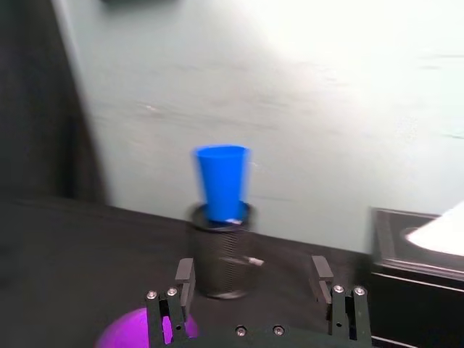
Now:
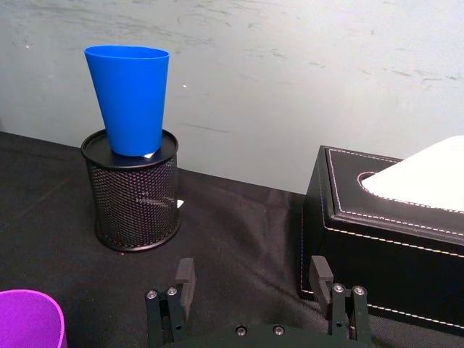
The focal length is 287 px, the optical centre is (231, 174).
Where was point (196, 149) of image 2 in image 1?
[267, 217]
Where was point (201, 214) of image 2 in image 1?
[273, 269]
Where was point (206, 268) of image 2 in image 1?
[279, 313]
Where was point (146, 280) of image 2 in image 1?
[231, 319]
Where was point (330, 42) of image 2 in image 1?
[380, 117]
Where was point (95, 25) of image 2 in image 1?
[185, 124]
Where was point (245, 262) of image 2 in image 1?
[312, 309]
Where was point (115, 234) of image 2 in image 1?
[207, 282]
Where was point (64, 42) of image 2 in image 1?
[162, 138]
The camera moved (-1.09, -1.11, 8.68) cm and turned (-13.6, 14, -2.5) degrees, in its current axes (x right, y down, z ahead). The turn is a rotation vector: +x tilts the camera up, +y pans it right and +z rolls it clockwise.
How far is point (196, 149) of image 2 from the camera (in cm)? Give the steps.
Same point in image 1: (267, 217)
Lens distortion: small
Without the rotation = (267, 217) rotated by (13.6, -14, 2.5) degrees = (196, 148)
Disparity in y = 148 - 149 = -1 px, too small to triangulate
Depth ≈ 70.8 cm
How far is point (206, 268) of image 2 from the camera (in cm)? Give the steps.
Same point in image 1: (279, 313)
Lens distortion: small
Without the rotation = (279, 313) rotated by (13.6, -14, 2.5) degrees = (203, 236)
Disparity in y = 236 - 268 = -32 px
Pixels from centre = 236 - 174 = 62 px
Depth = (focal length · move down - pixels from centre · move ahead) / disparity = (287 · (-1.11) - 62 · 8.68) / (-32) = (-318.57 - 538.16) / (-32) = -856.73 / (-32) = 26.8 cm
